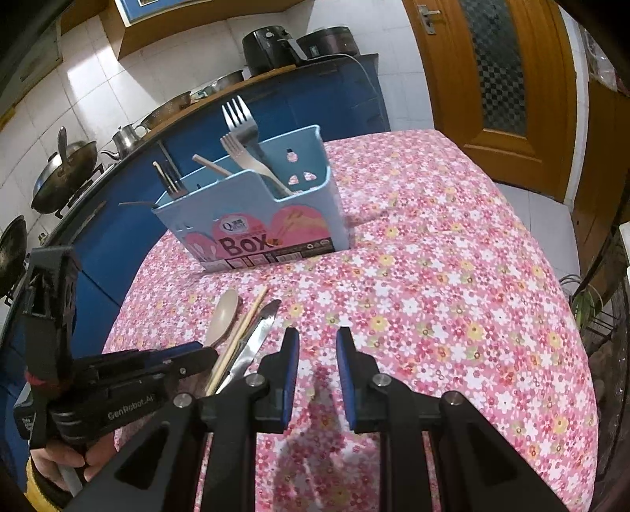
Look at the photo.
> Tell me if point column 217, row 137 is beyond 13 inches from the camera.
yes
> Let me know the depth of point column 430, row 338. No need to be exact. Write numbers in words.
six inches
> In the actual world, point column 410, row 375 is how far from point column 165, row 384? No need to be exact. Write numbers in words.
six inches
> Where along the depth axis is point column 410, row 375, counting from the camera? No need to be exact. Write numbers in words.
five inches
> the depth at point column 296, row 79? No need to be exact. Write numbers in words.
twenty-seven inches
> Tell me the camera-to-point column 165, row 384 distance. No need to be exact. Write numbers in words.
five inches
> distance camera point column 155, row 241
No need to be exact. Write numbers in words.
twenty-two inches
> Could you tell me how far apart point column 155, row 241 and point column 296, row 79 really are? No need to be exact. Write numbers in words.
thirty inches
